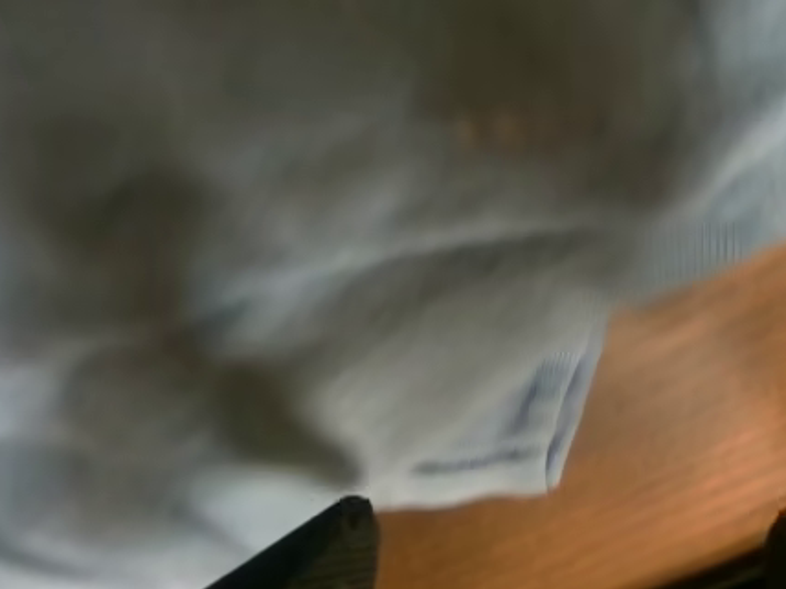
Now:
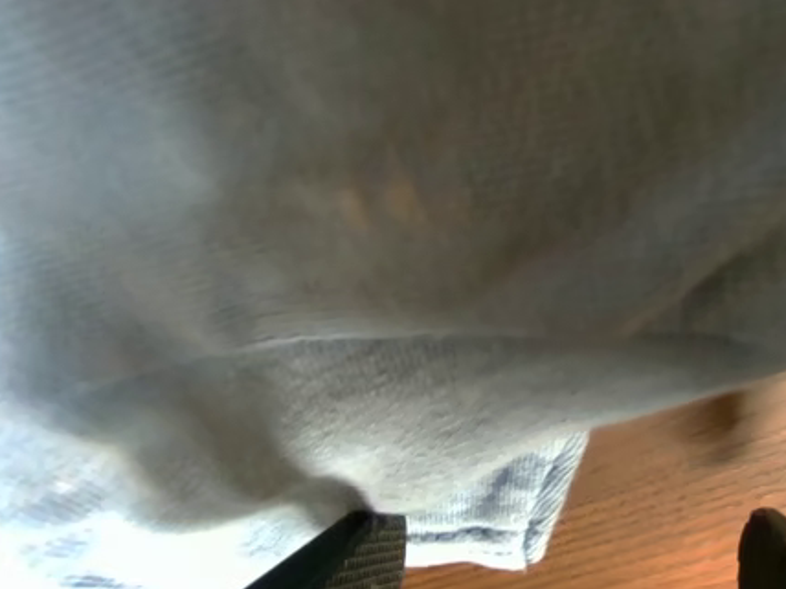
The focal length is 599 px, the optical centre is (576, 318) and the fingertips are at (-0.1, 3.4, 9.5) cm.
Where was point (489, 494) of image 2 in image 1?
[519, 410]
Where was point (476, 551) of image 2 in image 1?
[504, 477]
